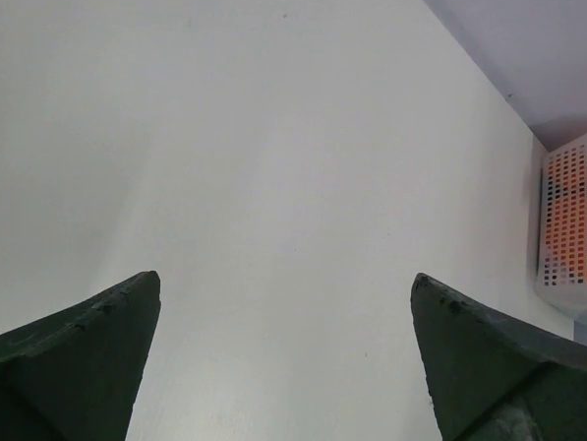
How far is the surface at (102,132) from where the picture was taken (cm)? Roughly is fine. The depth is 31 cm.
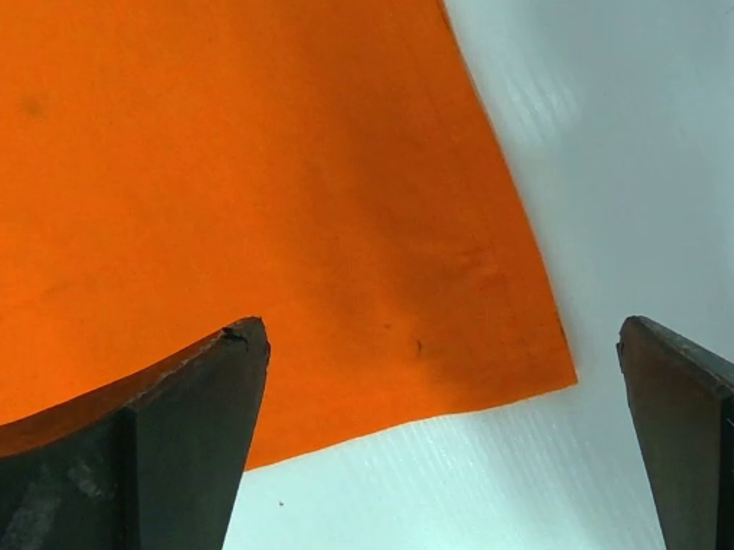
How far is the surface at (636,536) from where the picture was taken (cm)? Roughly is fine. The depth is 22 cm.
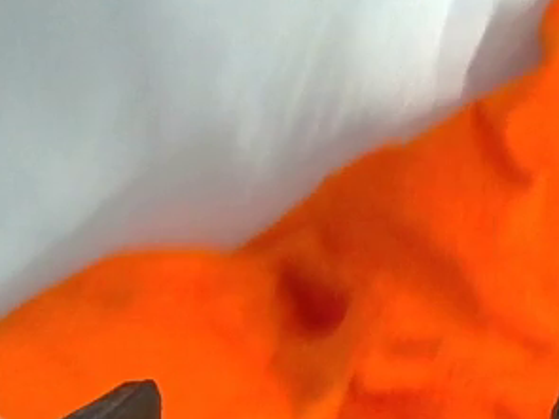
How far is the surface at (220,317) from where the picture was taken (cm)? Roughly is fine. The depth is 18 cm.
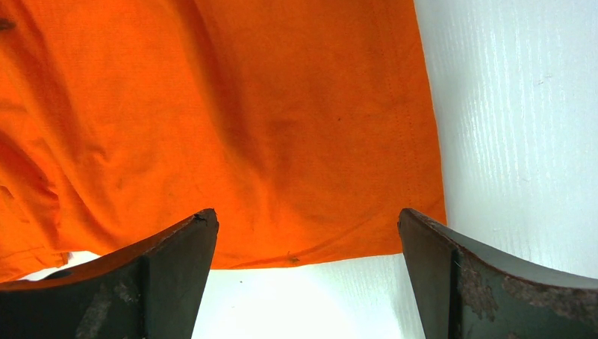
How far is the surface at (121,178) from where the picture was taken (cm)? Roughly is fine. The depth is 24 cm.
